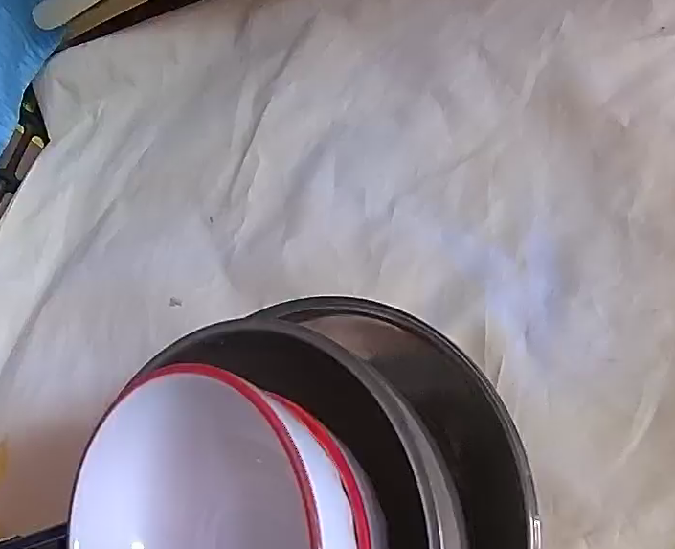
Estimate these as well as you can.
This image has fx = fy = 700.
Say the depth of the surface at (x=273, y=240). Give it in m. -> approximately 0.297 m
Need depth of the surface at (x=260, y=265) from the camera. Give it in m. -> approximately 0.293 m
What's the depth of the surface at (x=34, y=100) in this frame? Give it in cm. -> approximately 45.8 cm
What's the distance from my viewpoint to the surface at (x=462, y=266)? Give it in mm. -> approximately 240 mm
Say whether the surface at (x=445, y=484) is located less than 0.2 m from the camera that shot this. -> yes
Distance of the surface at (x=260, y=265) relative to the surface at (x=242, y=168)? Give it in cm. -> approximately 6.2 cm
